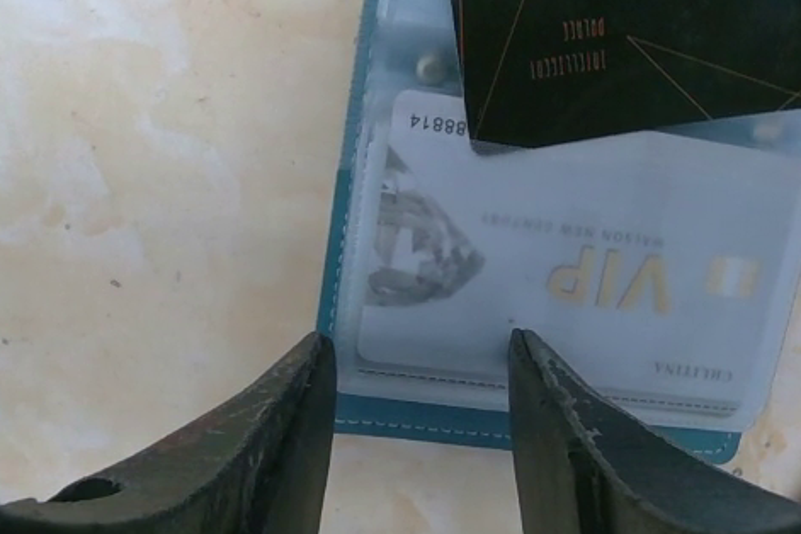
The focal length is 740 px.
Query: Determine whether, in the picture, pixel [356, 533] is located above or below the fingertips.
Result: Below
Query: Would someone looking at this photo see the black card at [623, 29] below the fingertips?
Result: No
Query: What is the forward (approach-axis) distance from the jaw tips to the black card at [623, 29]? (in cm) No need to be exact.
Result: About 4 centimeters
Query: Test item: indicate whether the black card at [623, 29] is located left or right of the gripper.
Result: Right
